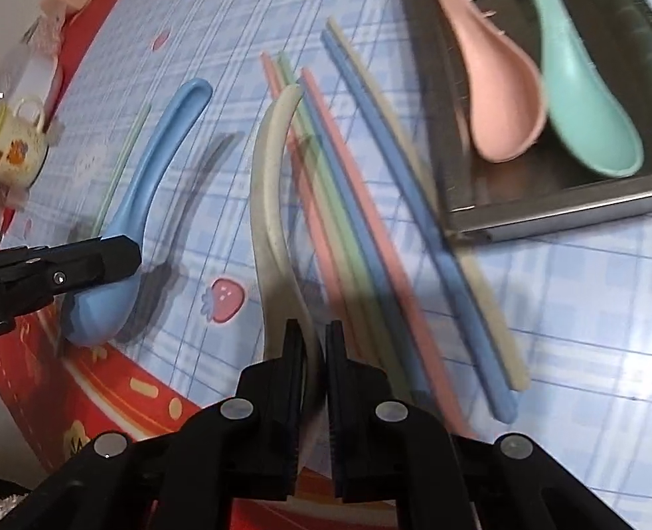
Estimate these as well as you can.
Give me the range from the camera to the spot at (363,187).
18 cm.
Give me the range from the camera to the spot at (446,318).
15 cm.
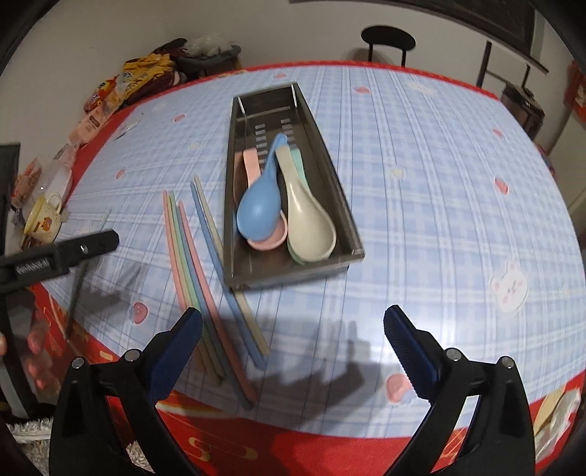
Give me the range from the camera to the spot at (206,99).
38 cm.
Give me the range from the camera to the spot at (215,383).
15 cm.
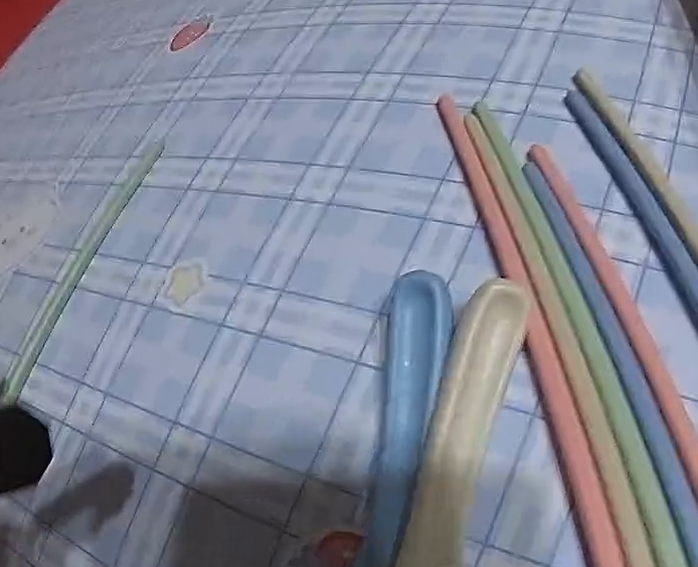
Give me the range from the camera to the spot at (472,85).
22 cm.
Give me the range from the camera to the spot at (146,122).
28 cm.
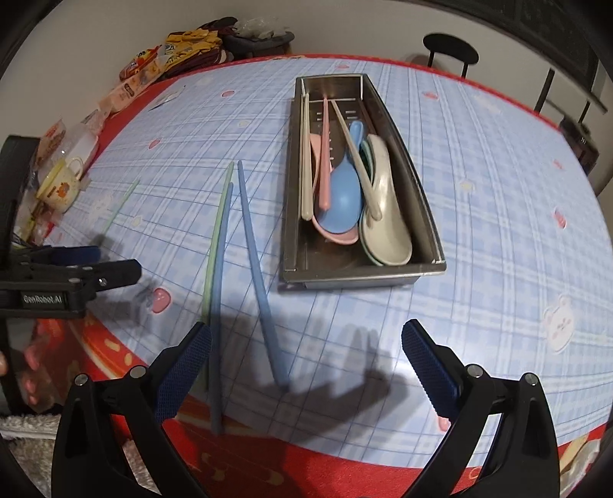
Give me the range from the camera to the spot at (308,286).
16 cm.
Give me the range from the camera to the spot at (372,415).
12 cm.
